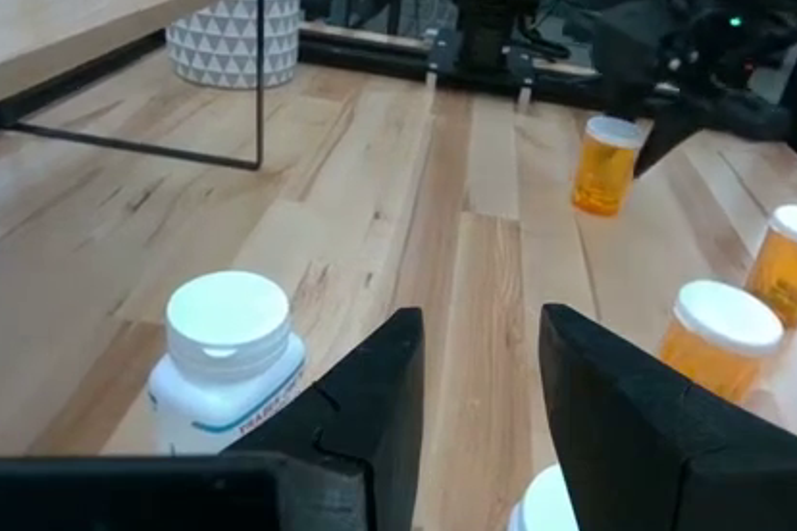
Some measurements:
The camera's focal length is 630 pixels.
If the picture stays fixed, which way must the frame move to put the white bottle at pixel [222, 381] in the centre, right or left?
left

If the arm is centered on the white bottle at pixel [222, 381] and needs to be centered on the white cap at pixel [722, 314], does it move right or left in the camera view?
right

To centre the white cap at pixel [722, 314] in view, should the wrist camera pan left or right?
right

